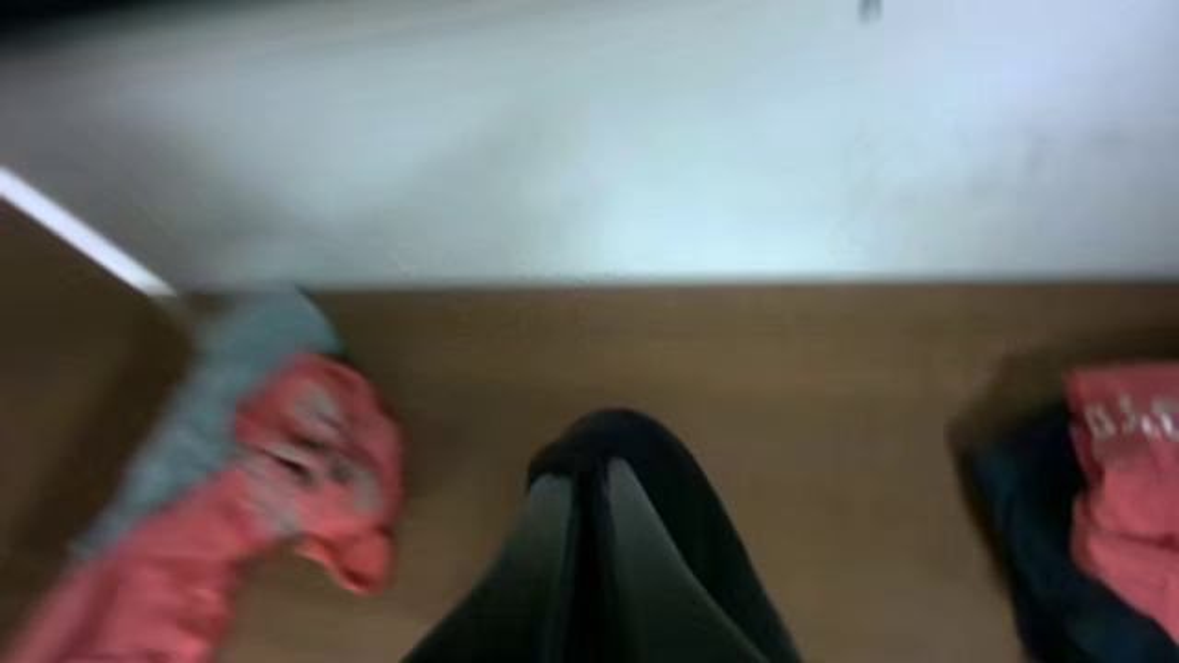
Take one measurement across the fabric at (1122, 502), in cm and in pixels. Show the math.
Real span ≈ 18.6 cm
Edge pixels: (1122, 365), (1122, 597)
Span in the image = 597 - 365 = 232 px
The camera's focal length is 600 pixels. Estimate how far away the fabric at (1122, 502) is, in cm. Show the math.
Distance = focal length · real span / span in the image = 600 · 18.6 / 232 = 48.1 cm
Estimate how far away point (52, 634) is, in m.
0.63
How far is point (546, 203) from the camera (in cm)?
67.1
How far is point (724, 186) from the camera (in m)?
0.60
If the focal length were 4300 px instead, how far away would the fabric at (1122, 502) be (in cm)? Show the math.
Distance = focal length · real span / span in the image = 4300 · 18.6 / 232 = 344.7 cm
